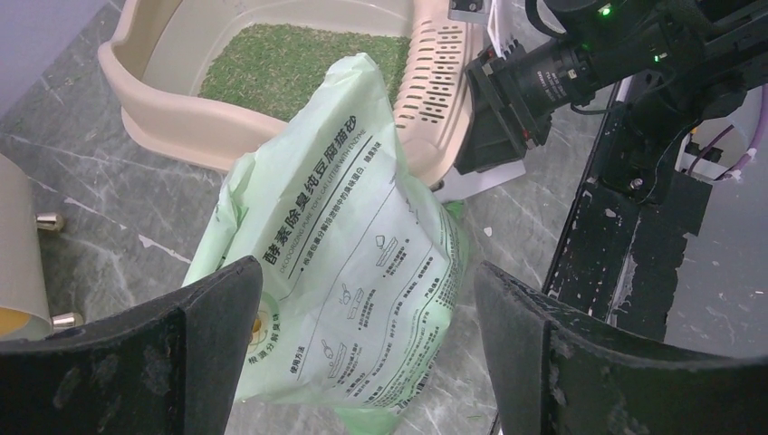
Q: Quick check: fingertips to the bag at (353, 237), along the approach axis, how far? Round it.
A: Around 8cm to go.
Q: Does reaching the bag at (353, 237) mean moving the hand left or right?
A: That's left.
